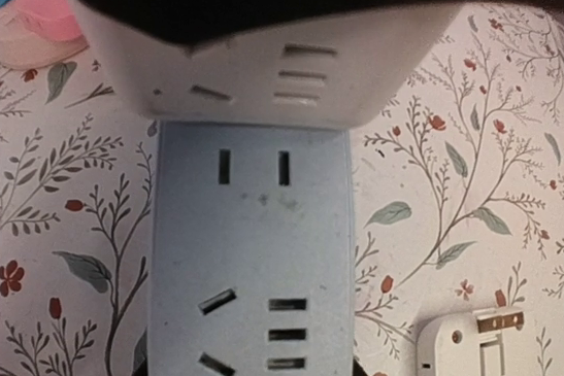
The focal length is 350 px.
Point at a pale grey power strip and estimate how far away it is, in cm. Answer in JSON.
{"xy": [251, 294], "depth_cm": 7.0}
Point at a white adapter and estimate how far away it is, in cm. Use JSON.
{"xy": [474, 361], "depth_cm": 11.7}
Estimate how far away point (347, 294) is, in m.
0.072
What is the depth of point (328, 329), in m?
0.069
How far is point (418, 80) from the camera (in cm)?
20.2
